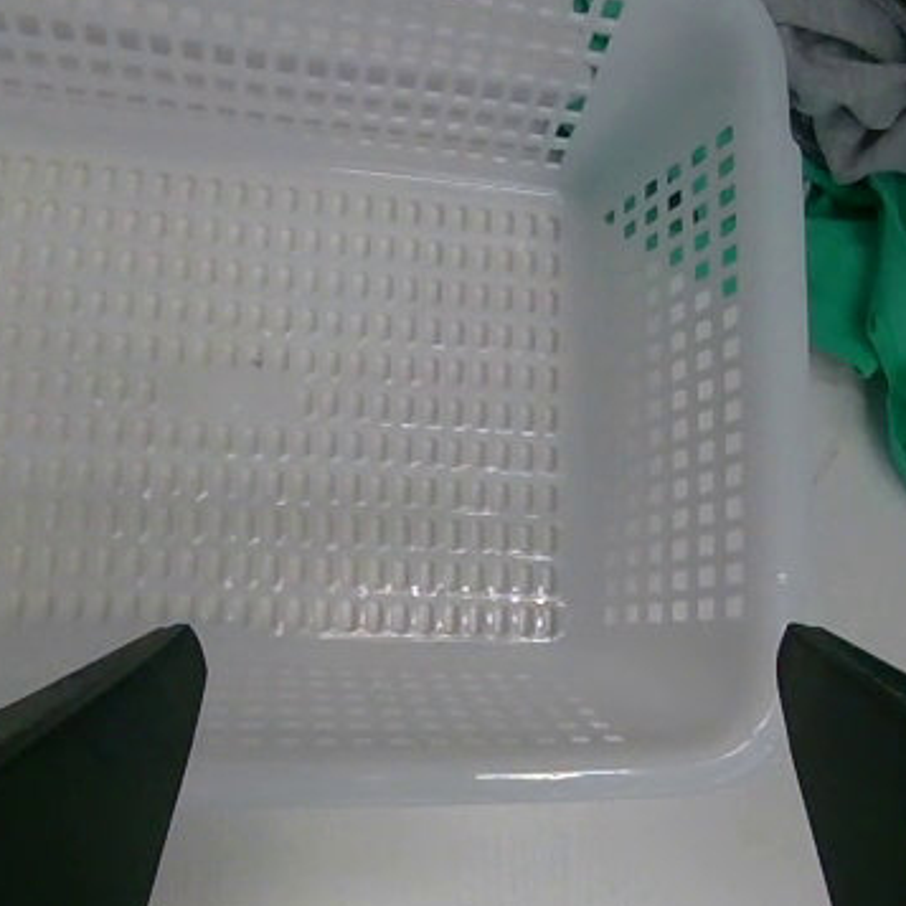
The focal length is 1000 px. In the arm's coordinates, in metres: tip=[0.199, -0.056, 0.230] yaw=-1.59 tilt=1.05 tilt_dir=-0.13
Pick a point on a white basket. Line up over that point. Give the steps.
White basket: at (445, 767)
Spot straight below the gripper: (377, 665)
Offset right in the image: about 0.012 m
Offset up in the image: about -0.029 m
Image right, in the arm's axes = (cos(yaw), sin(yaw)) = (cos(-1.59), sin(-1.59)) = (-0.019, -1.000)
Image up, in the arm's axes = (-sin(yaw), cos(yaw)) = (1.000, -0.019)
Move = offset right * image right + offset up * image up = 0.012 * (-0.019, -1.000) + (-0.029) * (1.000, -0.019) = (-0.029, -0.011) m
Target = tip + move = (0.199, -0.056) + (-0.029, -0.011) = (0.170, -0.067) m
Distance to move = sqrt((-0.029)^2 + (-0.011)^2) = 0.031 m
Lined up before moving (within 0.02 m)? 0.031 >= 0.02, so no
